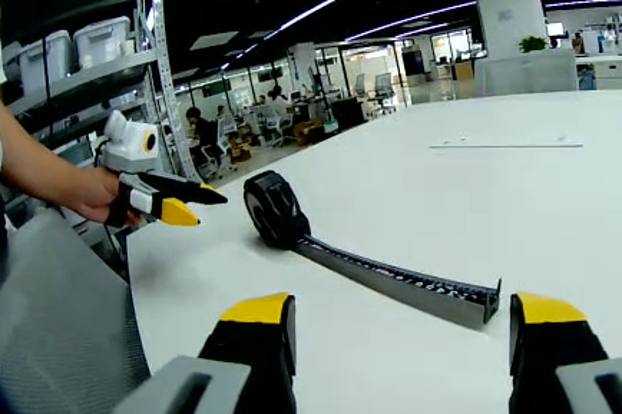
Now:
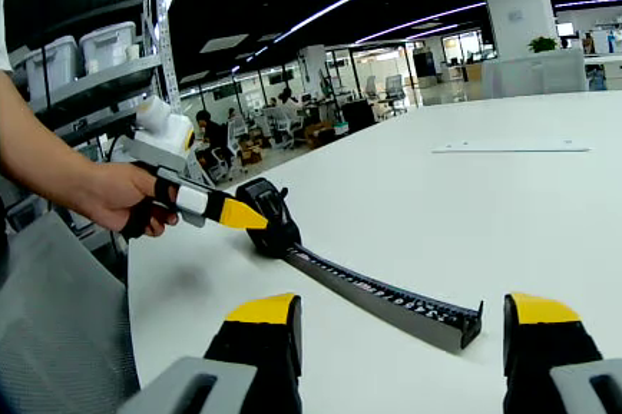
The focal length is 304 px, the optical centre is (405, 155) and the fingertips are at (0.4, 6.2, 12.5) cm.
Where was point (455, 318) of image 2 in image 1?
[475, 296]
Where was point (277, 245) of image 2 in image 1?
[286, 237]
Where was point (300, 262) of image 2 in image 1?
[312, 253]
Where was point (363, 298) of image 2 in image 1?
[380, 283]
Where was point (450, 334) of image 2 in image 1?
[472, 310]
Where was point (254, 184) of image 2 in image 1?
[262, 176]
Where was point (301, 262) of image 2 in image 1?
[313, 252]
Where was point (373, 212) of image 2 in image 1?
[379, 204]
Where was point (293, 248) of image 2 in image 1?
[303, 239]
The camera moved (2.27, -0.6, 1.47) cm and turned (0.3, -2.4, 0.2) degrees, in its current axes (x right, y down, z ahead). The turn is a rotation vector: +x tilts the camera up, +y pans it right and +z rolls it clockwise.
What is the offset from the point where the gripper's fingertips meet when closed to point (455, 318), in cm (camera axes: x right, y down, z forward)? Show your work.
Same point in image 1: (475, 296)
Lens distortion: large, but it mostly cancels out here
Corrected for the turn = (475, 296) rotated by (-0.3, 2.4, -0.2) degrees = (489, 299)
Shift in x = 489 − 455 = 34 px
Pixels from centre = 489 − 405 = 84 px
Depth = (focal length × move right − pixels from centre × move ahead) / shift = (304 × 2.27 − 84 × 1.47) / 34 = (690.08 − 123.48) / 34 = 566.6 / 34 = 16.7 cm
Right of the camera ≈ 3.1 cm
Down from the camera ≈ 10.1 cm
Offset = (right, down, depth) − fingertips = (3.1, 10.1, 16.7) − (0.4, 6.2, 12.5) = (2.7, 3.9, 4.2) cm
Between the fingers? no
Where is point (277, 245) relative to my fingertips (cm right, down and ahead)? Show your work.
Same point in image 1: (286, 237)
Lens distortion: too large to triangulate
Depth by eye ≈ 30.4 cm
Right of the camera ≈ -14.1 cm
Down from the camera ≈ 10.0 cm
Offset = (right, down, depth) − fingertips = (-14.1, 10.0, 30.4) − (0.4, 6.2, 12.5) = (-14.5, 3.8, 17.9) cm
Between the fingers? no
